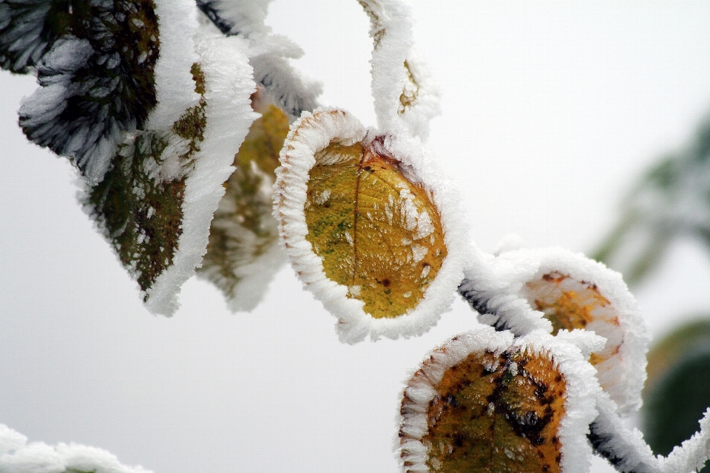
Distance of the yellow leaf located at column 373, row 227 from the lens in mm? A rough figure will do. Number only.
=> 115
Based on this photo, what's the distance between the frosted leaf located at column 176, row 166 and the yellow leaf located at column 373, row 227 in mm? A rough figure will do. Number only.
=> 37
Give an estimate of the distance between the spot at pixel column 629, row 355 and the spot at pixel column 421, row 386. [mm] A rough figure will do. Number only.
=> 58
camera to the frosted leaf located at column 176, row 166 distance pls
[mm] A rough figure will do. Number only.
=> 115
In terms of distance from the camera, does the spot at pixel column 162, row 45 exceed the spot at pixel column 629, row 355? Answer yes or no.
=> no
